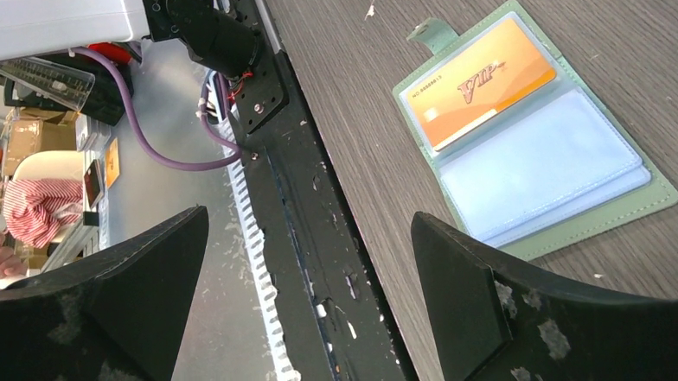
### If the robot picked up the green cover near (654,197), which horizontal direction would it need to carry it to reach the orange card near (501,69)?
left

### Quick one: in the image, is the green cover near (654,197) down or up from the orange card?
down

